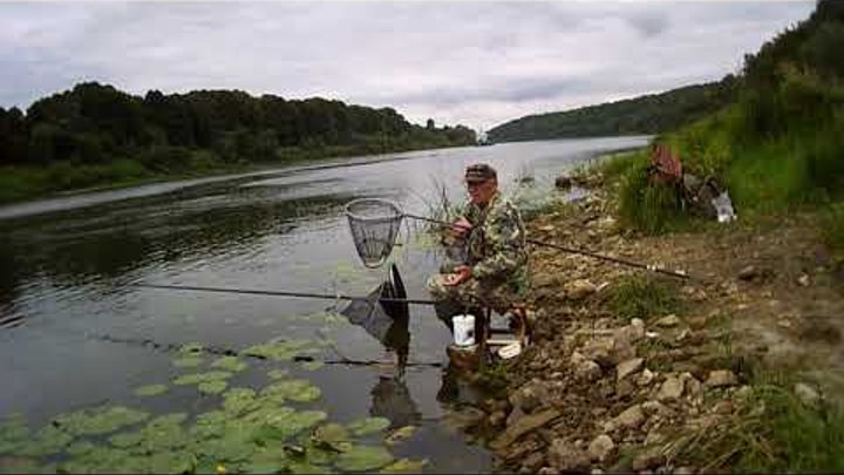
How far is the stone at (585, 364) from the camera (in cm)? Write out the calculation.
Edges: (570, 366), (600, 366)
Actual size ≈ 26.1 cm
Size in pixels = 600 - 570 = 30 px
Focal length ≈ 730 px
Depth = focal length · actual size / size in pixels = 730 · 26.1 / 30 = 635.1 cm
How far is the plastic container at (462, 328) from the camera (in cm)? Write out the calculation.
Edges: (463, 314), (463, 346)
Actual size ≈ 32.5 cm
Size in pixels = 346 - 314 = 32 px
Depth = focal length · actual size / size in pixels = 730 · 32.5 / 32 = 741.4 cm
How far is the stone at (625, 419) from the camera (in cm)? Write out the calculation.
Edges: (604, 429), (643, 410)
Actual size ≈ 32.7 cm
Size in pixels = √((643 - 604)² + (429 - 410)²) = 43 px
Depth = focal length · actual size / size in pixels = 730 · 32.7 / 43 = 555.1 cm
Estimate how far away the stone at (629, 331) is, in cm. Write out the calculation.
Edges: (617, 340), (644, 321)
Actual size ≈ 31.5 cm
Size in pixels = √((644 - 617)² + (340 - 321)²) = 33 px
Depth = focal length · actual size / size in pixels = 730 · 31.5 / 33 = 696.8 cm
